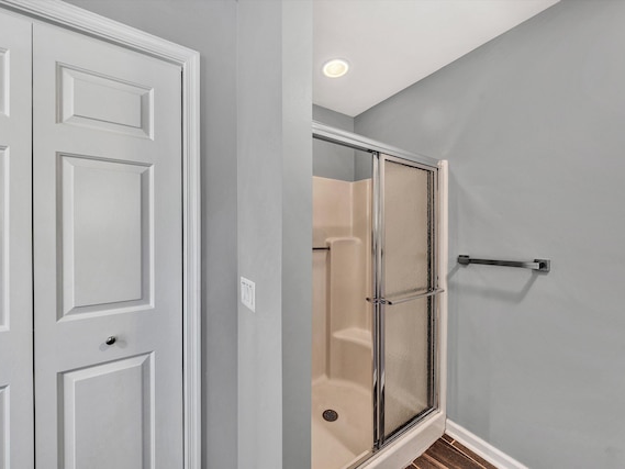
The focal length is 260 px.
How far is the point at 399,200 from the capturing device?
1448mm

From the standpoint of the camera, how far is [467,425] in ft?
5.01

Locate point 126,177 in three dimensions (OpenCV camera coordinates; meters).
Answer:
(-0.65, -0.20, 0.89)

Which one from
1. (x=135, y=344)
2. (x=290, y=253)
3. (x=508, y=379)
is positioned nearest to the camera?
(x=290, y=253)

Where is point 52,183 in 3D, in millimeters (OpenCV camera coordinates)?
(-807, -156, 780)

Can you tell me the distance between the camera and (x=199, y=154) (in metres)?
1.00

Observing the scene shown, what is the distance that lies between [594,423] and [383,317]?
0.89m

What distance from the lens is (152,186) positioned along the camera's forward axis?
94 cm

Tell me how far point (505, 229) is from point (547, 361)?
2.05 ft

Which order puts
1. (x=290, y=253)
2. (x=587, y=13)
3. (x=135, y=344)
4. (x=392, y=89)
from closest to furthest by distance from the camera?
(x=290, y=253) → (x=135, y=344) → (x=587, y=13) → (x=392, y=89)

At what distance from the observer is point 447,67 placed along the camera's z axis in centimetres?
157

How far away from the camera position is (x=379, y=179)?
52.6 inches

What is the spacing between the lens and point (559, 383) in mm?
1220

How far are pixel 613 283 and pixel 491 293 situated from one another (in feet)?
1.43

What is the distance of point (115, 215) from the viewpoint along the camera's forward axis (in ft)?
2.88

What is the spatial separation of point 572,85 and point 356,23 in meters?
0.98

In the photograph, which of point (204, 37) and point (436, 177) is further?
point (436, 177)

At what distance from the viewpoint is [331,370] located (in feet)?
6.59

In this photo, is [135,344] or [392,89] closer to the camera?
[135,344]

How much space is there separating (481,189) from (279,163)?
1.22m

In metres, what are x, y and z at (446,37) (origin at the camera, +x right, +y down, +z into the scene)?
(0.69, -1.02, 1.41)

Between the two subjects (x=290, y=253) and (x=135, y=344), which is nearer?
(x=290, y=253)

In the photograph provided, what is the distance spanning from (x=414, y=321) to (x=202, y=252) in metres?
1.21
